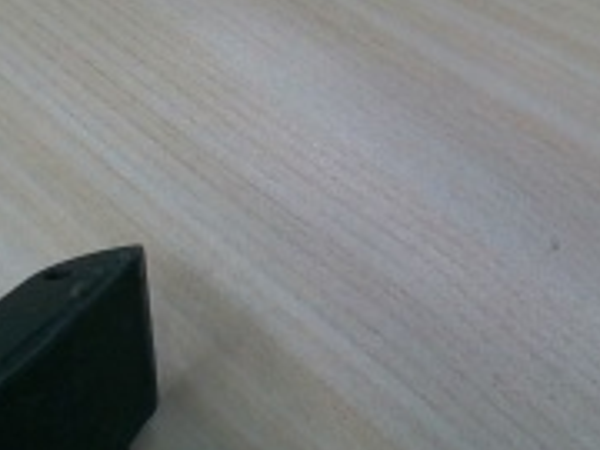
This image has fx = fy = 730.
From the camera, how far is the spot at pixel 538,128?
Approx. 11.4 cm
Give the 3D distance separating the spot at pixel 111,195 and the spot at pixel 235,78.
Approx. 2.8 cm
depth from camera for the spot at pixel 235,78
Approx. 12.7 cm
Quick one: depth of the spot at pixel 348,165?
Approx. 11.7 cm
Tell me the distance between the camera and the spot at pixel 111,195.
Approx. 12.0 cm
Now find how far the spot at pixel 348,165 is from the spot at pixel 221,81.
Approx. 2.8 cm
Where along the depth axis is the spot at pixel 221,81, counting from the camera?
Approx. 12.8 cm
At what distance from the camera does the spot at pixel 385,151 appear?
Approx. 11.7 cm
